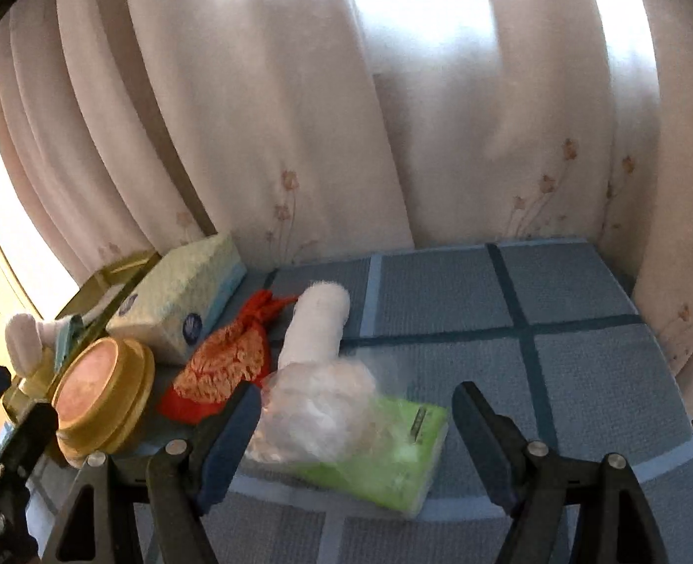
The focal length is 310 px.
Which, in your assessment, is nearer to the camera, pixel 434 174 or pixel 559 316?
pixel 559 316

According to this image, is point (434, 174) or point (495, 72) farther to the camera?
point (434, 174)

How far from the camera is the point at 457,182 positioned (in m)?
0.232

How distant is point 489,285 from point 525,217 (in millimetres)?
82

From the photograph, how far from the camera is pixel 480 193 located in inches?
9.19

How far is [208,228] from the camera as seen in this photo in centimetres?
30.6

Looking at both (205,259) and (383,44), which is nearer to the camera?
(383,44)

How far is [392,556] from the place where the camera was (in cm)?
8.9

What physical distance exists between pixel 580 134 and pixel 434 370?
0.218 m

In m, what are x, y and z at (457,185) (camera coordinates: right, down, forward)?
(0.092, -0.082, 0.234)

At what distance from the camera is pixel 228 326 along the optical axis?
0.649 feet

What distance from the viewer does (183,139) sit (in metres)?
0.234

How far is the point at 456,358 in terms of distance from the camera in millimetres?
170

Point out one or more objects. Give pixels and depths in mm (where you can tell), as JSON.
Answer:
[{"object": "pouch", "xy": [224, 363], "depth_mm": 167}, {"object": "clear bag", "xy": [316, 409]}, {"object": "blue checked cloth", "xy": [573, 358], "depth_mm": 142}]

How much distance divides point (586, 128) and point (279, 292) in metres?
0.305

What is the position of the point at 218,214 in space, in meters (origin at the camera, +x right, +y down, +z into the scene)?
(-0.131, -0.071, 0.288)

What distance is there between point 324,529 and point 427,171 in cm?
25.1

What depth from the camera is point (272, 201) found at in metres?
0.271
